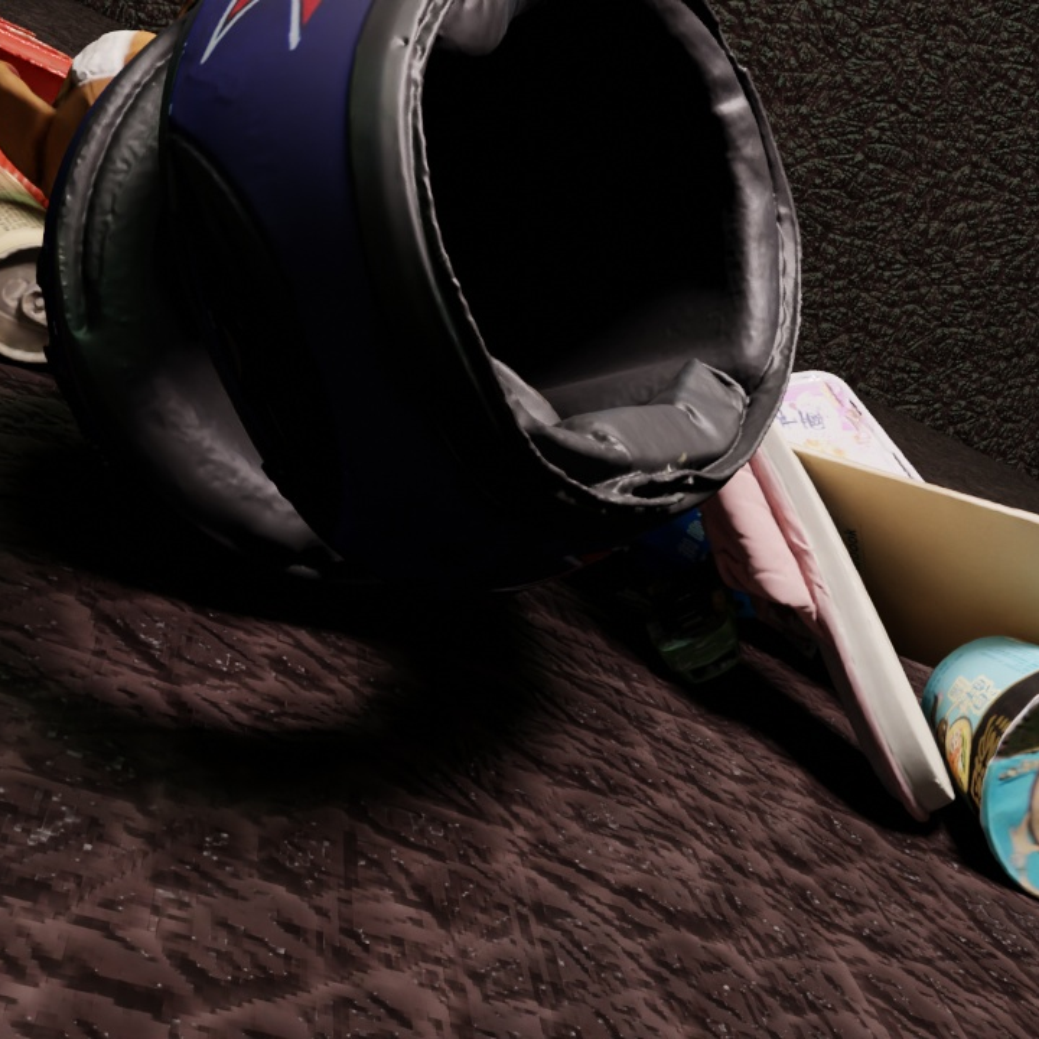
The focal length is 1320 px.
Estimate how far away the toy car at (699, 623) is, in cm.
64.1
